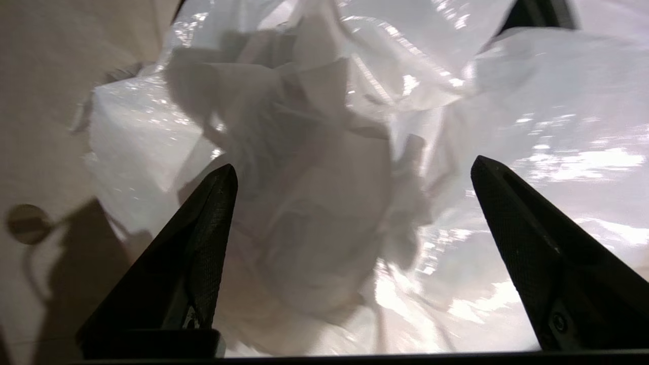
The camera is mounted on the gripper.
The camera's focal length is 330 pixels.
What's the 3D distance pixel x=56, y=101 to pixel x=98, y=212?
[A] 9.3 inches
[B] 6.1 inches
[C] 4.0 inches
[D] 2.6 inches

[B]

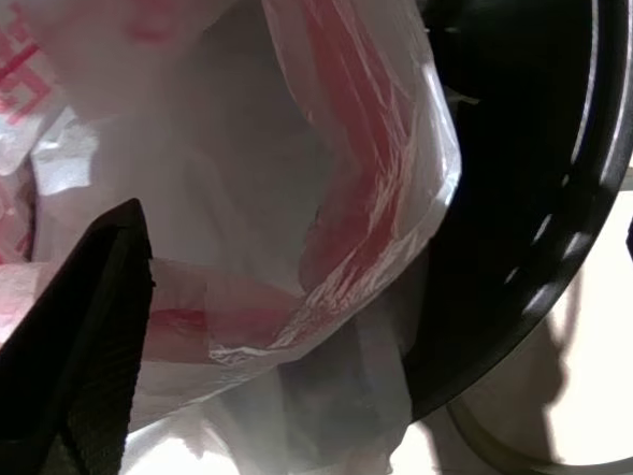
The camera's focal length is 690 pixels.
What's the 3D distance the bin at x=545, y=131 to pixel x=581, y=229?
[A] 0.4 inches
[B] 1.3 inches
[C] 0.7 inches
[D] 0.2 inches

[B]

